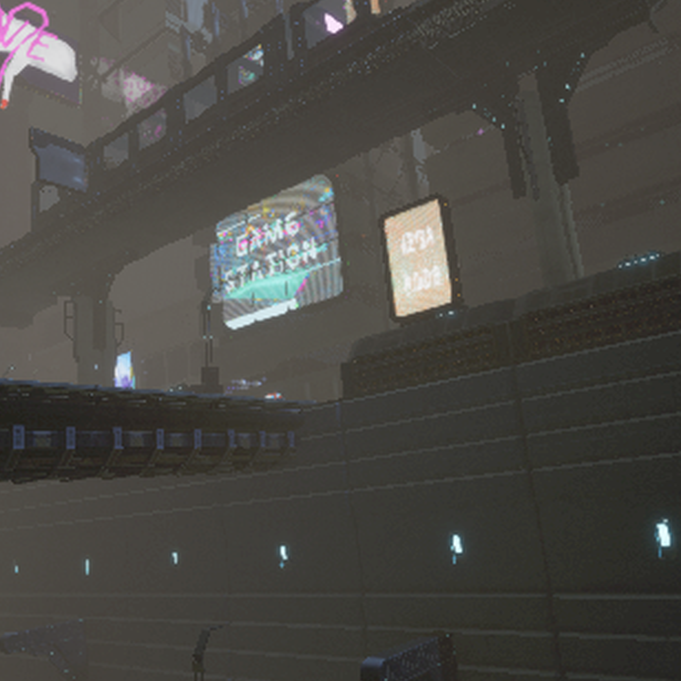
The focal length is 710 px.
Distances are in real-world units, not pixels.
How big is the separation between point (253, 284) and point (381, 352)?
19.5 m

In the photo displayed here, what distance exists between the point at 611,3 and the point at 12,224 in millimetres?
66150

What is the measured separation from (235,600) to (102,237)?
66.4ft

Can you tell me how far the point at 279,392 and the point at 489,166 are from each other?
52.6ft

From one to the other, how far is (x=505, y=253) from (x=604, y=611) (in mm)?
19220

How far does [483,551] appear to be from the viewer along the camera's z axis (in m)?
19.6

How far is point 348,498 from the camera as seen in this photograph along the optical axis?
2235 cm

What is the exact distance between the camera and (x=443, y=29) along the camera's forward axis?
23342mm

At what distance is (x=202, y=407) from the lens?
22.3 metres

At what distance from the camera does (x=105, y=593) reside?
29.7 m

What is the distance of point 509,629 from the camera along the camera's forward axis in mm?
18869

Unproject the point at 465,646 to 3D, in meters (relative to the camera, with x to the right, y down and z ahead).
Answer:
(3.39, 8.42, 19.33)

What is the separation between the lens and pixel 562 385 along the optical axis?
732 inches

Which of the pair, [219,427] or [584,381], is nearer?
[584,381]

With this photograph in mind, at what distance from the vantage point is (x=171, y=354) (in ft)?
172

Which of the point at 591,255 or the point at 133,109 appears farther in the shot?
the point at 133,109

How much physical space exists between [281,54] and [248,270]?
15862mm

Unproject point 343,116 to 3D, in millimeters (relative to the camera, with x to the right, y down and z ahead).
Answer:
(76, -8584, 27426)

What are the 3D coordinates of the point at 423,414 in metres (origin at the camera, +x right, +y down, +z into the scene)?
(2.44, 2.24, 21.22)

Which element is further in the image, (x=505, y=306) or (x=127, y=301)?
(x=127, y=301)

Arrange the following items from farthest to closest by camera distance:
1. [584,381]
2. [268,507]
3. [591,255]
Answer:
1. [591,255]
2. [268,507]
3. [584,381]

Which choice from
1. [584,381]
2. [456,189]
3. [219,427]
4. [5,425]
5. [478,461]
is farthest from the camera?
[456,189]

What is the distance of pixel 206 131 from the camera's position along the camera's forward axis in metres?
28.9
